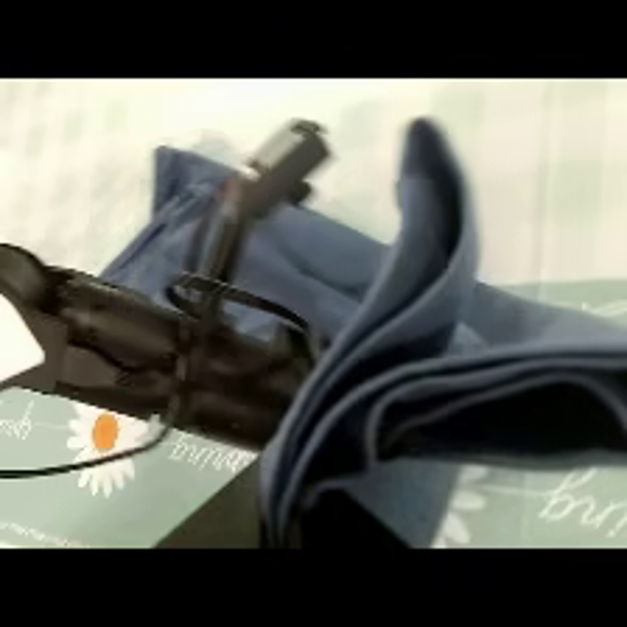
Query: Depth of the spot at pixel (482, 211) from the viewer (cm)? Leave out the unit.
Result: 42.5
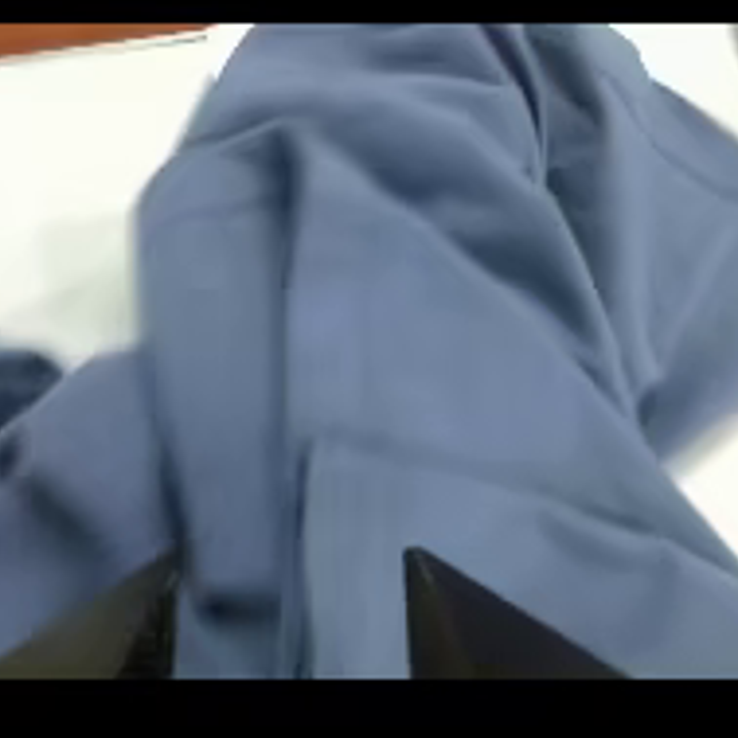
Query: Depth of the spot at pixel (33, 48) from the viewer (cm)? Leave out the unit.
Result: 43.8
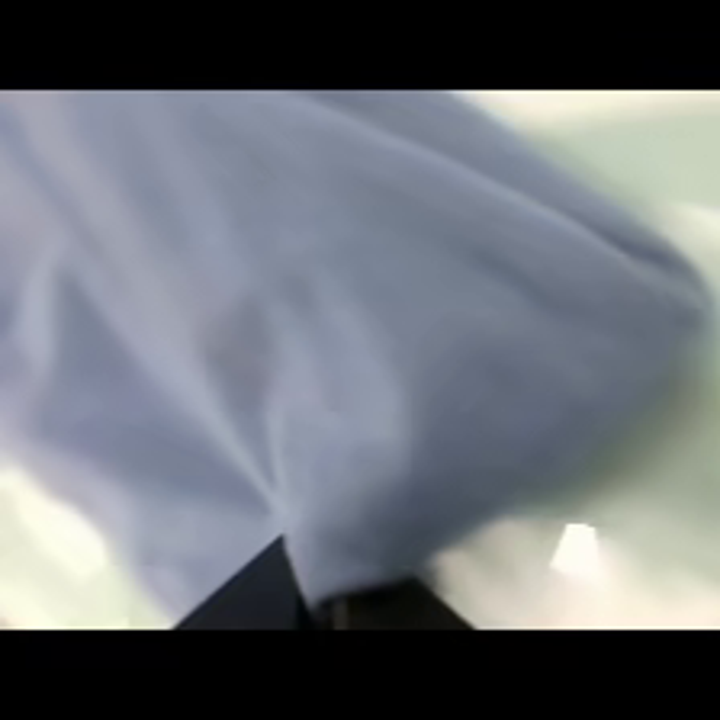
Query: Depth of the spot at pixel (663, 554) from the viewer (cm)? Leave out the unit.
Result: 14.4
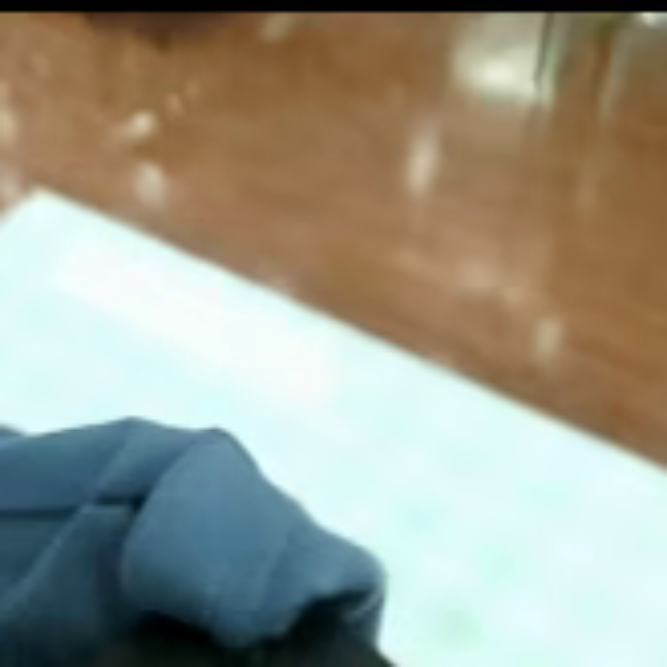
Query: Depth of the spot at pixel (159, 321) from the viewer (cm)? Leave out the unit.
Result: 92.4
